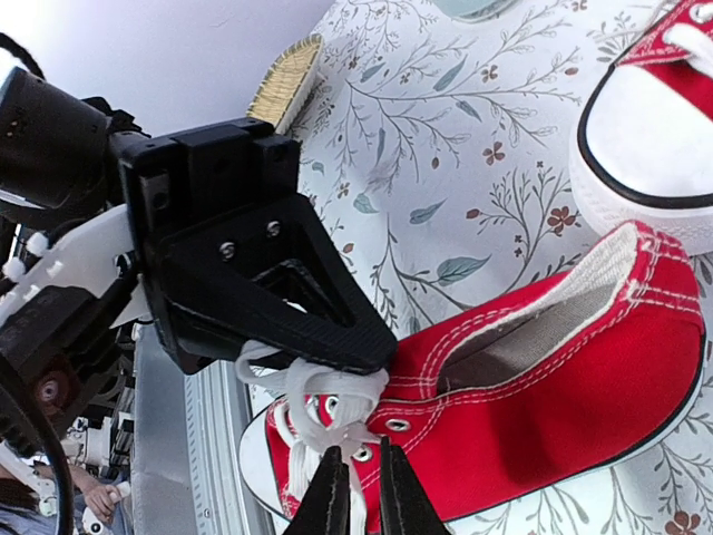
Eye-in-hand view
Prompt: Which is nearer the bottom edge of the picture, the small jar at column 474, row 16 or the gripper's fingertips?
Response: the gripper's fingertips

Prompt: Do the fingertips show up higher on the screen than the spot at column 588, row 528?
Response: yes

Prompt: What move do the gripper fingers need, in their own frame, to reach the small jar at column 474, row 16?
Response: 3 inches to the right, 6 inches up, 8 inches forward

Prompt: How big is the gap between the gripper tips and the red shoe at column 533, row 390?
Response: ~2 inches

